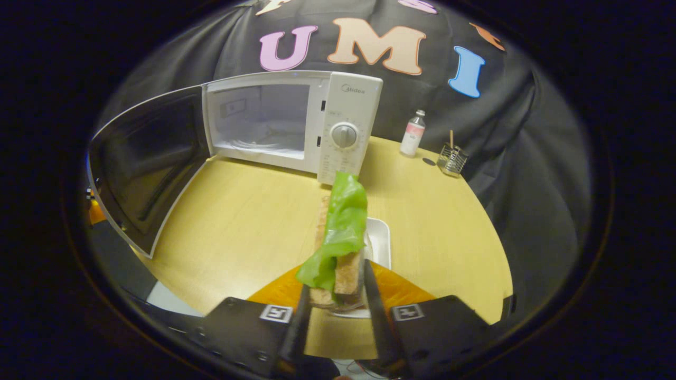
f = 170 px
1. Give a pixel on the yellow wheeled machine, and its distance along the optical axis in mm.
I can't spot any yellow wheeled machine.
2. At which pixel can you see a microwave, and how far away, in mm?
<296, 121>, 419 millimetres
3. Given the point at <414, 140> and the sandwich, return the one closer to the camera. Answer in a sentence.
The sandwich is closest.
4. Give the pixel coordinates of the table.
<237, 221>
